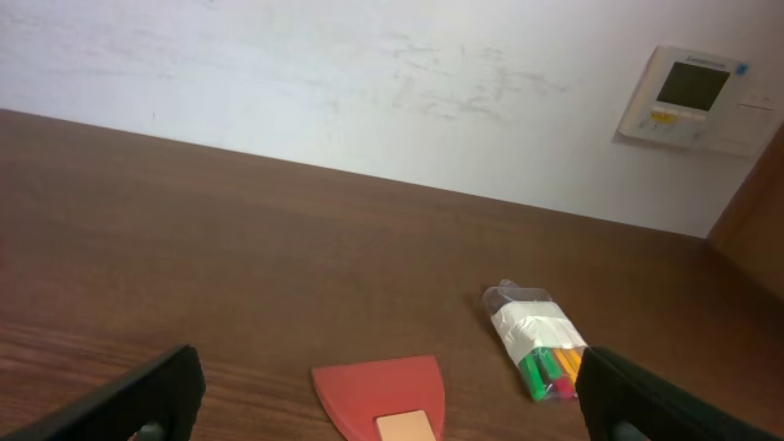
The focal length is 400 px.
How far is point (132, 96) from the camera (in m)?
0.58
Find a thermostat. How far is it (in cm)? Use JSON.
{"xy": [692, 94], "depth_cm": 53.8}
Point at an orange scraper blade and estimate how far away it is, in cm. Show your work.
Pixel: (381, 398)
Edge pixels: (324, 407), (443, 397)
Size in pixels = sqrt((443 - 324)^2 + (407 - 397)^2) = 119 px
Actual size: about 8.5 cm
Distance from the camera = focal length * actual size / size in pixels = 400 * 8.5 / 119 = 28.6 cm
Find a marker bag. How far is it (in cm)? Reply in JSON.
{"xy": [537, 339], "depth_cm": 32.1}
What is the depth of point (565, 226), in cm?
60.3
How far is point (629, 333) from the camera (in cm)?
40.4
